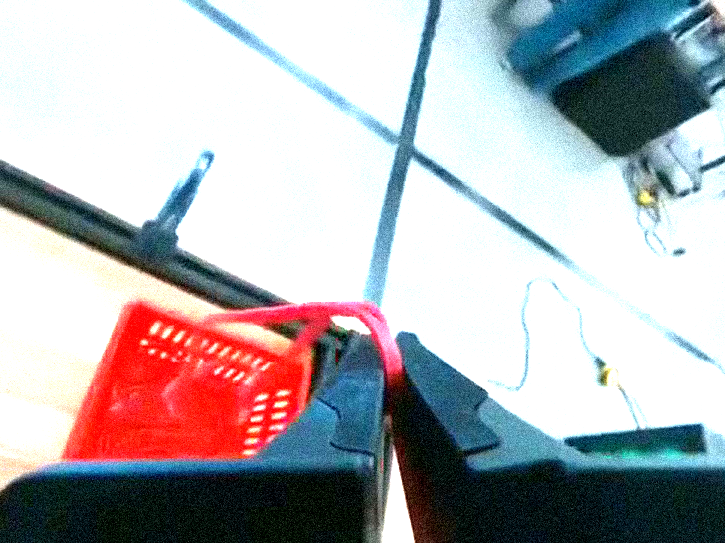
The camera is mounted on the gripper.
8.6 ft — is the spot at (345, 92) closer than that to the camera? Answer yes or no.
Yes
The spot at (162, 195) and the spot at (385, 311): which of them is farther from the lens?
The spot at (385, 311)
